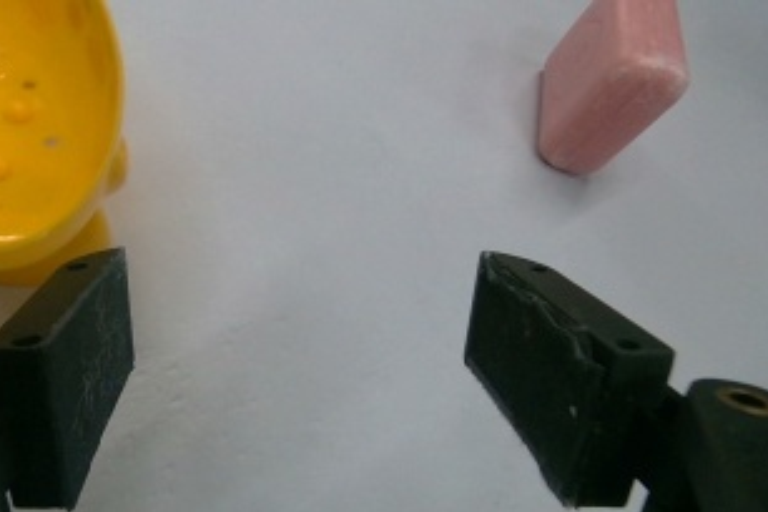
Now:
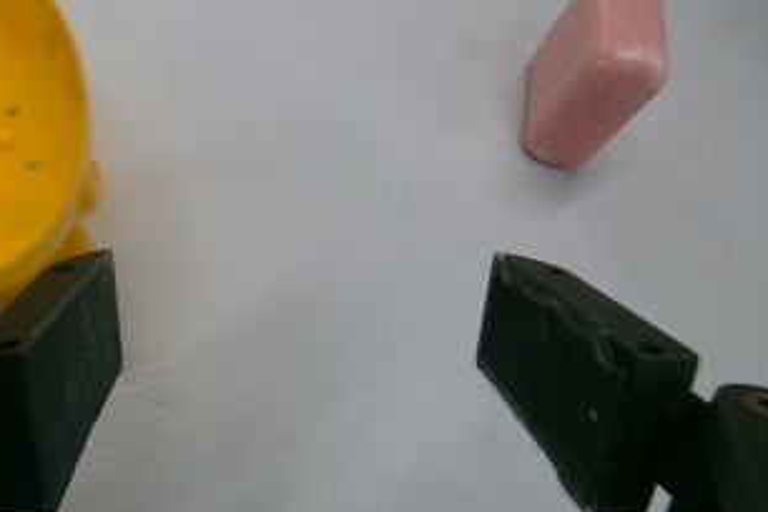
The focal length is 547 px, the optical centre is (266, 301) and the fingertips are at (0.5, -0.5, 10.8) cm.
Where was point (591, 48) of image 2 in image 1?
[612, 55]
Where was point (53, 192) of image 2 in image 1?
[75, 168]
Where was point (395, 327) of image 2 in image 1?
[412, 325]
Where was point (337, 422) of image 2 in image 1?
[358, 420]
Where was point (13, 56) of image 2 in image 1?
[32, 26]
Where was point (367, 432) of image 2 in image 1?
[387, 431]
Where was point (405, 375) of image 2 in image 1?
[423, 373]
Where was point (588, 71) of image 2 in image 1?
[609, 77]
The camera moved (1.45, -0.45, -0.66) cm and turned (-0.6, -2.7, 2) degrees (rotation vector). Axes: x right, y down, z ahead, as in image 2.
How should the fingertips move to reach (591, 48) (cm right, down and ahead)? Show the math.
Same point in image 1: (612, 55)
Lens distortion: small
Without the rotation = (612, 55) rotated by (0.6, 2.7, -2) degrees = (642, 27)
Shift in x = 642 − 591 = 51 px
Pixels from centre = 642 − 266 = 376 px
Depth = (focal length × move right − pixels from centre × move ahead) ÷ shift = (547 × 1.45 − 376 × (-0.66)) ÷ 51 = (793.15 − (-248.16)) ÷ 51 = 1041.31 ÷ 51 = 20.4 cm
Right of the camera ≈ 12.3 cm
Down from the camera ≈ -9.6 cm
From the fingertips = (right, down, depth) − fingertips = (12.3, -9.6, 20.4) − (0.5, -0.5, 10.8) = (11.8, -9.1, 9.6) cm
Between the fingers? no
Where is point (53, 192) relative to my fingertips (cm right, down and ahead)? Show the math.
Same point in image 1: (75, 168)
Lens distortion: small
Without the rotation = (75, 168) rotated by (0.6, 2.7, -2) degrees = (98, 170)
Shift in x = 98 − 53 = 45 px
Pixels from centre = 98 − 266 = -168 px
Depth = (focal length × move right − pixels from centre × move ahead) ÷ shift = (547 × 1.45 − (-168) × (-0.66)) ÷ 45 = (793.15 − 110.88) ÷ 45 = 682.27 ÷ 45 = 15.2 cm
Right of the camera = (x − centre x) × depth ÷ focal length = (53 − 266) × 15.2 ÷ 547 = -5.9 cm
Down from the camera = (y − centre y) × depth ÷ focal length = (192 − 301) × 15.2 ÷ 547 = -3.0 cm
From the fingertips = (right, down, depth) − fingertips = (-5.9, -3.0, 15.2) − (0.5, -0.5, 10.8) = (-6.4, -2.5, 4.4) cm
Between the fingers? no
